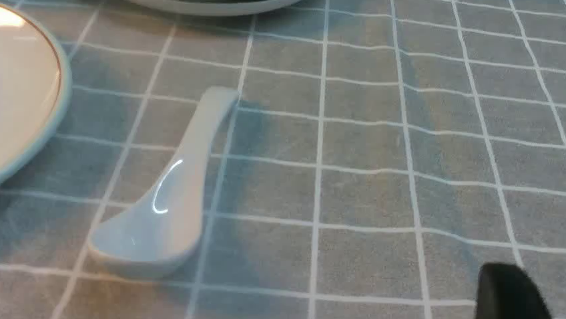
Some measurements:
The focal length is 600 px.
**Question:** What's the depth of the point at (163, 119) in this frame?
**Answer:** 33.3 centimetres

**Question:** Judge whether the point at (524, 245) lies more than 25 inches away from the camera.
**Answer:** nope

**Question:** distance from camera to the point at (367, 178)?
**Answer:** 31.2 centimetres

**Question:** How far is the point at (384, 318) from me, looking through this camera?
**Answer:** 25.2 centimetres

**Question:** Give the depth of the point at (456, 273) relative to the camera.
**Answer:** 27.2 centimetres

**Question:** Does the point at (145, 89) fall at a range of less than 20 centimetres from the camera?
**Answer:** nope

